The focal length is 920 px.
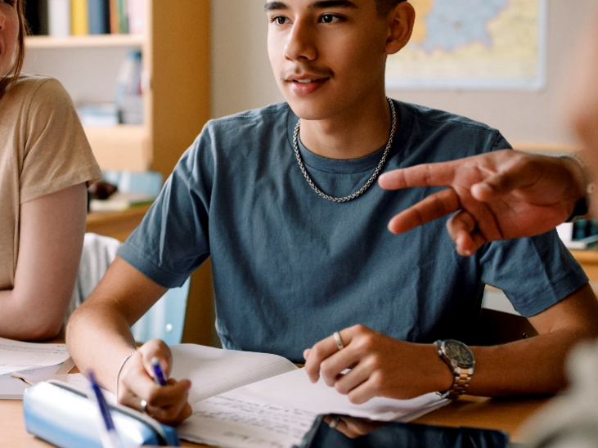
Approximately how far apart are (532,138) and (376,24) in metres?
1.81

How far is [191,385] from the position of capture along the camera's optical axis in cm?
121

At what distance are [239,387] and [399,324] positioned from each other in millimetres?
387

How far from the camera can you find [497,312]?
1.57m

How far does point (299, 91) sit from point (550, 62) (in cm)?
191

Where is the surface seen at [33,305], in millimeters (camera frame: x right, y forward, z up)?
(-460, 1578, -142)

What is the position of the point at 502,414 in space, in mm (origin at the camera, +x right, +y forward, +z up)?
(254, 1179, -238)

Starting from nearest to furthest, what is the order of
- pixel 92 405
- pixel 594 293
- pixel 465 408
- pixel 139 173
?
1. pixel 92 405
2. pixel 465 408
3. pixel 594 293
4. pixel 139 173

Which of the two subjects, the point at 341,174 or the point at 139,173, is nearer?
the point at 341,174

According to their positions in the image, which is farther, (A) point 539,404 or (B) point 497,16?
(B) point 497,16

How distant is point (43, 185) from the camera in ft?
5.45

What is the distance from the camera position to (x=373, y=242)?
1550 mm

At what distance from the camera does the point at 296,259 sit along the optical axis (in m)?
1.56

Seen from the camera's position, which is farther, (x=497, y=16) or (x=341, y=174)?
(x=497, y=16)

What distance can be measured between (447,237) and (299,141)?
32 centimetres

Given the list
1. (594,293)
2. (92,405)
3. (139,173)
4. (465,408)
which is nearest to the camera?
(92,405)

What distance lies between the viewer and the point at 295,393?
3.90 feet

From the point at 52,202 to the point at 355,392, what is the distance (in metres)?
0.79

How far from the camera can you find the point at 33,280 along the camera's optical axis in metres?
1.59

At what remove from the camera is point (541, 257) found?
1448mm

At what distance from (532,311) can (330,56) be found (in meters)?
0.53

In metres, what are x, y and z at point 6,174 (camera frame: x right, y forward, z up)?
(-0.55, 1.69, 0.09)

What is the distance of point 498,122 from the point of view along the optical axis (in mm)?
3311
